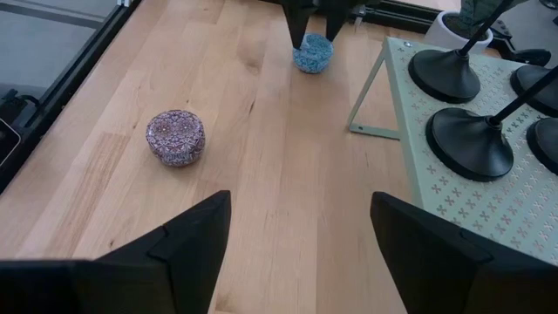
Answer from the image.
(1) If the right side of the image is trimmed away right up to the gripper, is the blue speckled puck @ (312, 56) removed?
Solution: yes
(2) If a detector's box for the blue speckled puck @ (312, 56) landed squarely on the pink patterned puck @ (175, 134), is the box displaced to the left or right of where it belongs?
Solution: left
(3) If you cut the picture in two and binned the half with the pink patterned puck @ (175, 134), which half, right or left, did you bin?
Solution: left
